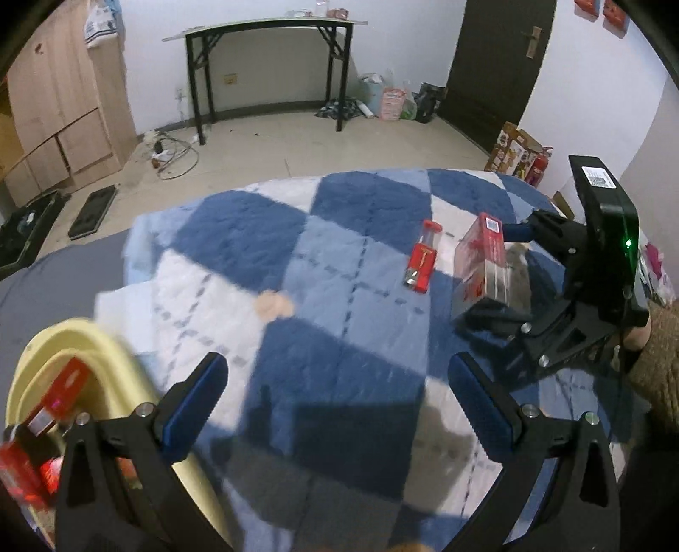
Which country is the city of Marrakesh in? Marrakesh is in Morocco.
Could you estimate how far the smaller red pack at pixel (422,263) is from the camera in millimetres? 220
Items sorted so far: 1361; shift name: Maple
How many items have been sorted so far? So far, 1361 items have been sorted.
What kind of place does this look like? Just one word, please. Room
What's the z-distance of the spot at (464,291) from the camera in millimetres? 192
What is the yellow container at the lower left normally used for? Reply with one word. Storage
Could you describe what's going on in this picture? A black gripper with blue pads is over a blue and white checked quilt, and a second, similar gripper on the right is at a red box. A small red and clear package lies on the quilt, and a yellow container with red items sits at the lower left. Behind them are a narrow table against a white wall, a wooden cabinet and a dark door.
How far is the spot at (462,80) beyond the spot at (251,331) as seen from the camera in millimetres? 1156
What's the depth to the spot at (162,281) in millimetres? 206
